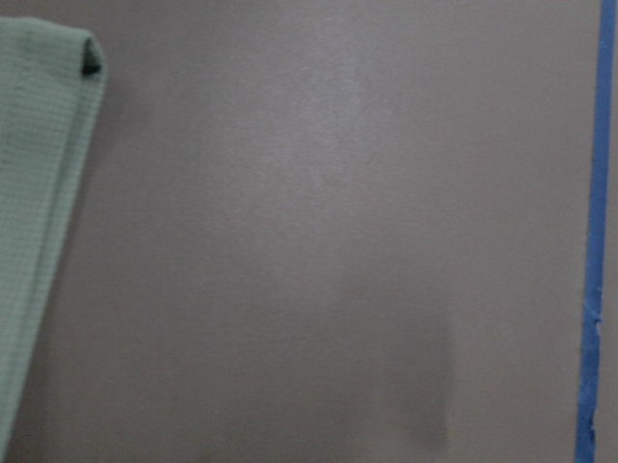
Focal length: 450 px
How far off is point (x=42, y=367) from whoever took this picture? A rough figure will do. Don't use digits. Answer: thirteen centimetres
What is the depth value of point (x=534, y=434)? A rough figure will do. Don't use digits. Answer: eighteen centimetres
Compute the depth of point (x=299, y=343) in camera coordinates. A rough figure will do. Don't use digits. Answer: sixteen centimetres
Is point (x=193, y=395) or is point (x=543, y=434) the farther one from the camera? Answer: point (x=543, y=434)
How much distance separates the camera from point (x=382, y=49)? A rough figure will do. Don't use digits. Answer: nineteen centimetres
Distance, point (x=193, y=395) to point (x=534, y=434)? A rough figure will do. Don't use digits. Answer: fourteen centimetres
